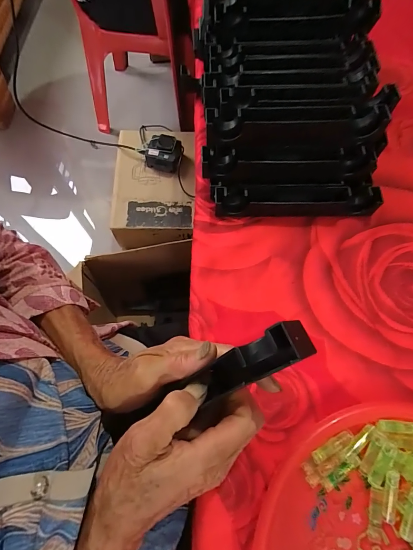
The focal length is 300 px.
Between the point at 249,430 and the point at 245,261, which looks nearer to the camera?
the point at 249,430

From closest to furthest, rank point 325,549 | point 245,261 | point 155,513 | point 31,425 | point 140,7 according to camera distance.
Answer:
point 155,513
point 31,425
point 325,549
point 245,261
point 140,7

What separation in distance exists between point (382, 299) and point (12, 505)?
0.378 metres

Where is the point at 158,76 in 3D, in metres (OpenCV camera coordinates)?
(-0.212, -0.874, 1.316)

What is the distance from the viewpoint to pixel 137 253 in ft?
2.262

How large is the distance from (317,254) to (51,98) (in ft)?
4.358

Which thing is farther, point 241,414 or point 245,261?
point 245,261

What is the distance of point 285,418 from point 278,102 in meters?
0.340

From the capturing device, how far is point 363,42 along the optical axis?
1.241ft

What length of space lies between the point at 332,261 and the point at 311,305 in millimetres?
64

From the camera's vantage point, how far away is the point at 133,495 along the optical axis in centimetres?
18.4

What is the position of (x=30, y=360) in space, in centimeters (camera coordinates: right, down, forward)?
(-12.8, 6.3, 21.8)

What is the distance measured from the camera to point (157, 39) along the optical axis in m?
0.841

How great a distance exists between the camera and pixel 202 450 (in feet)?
0.623

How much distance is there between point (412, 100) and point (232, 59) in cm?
30.8

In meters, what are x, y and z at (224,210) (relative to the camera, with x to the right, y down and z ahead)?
(0.022, -0.082, 0.381)

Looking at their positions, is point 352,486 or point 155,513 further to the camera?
point 352,486

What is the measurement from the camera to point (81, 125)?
1145 millimetres

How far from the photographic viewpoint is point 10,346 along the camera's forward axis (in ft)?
0.677

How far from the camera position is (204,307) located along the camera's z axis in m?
0.340

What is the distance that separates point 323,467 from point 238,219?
279 millimetres

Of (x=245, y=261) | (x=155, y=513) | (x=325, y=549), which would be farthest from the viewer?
(x=245, y=261)

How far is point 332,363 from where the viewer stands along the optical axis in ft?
1.026
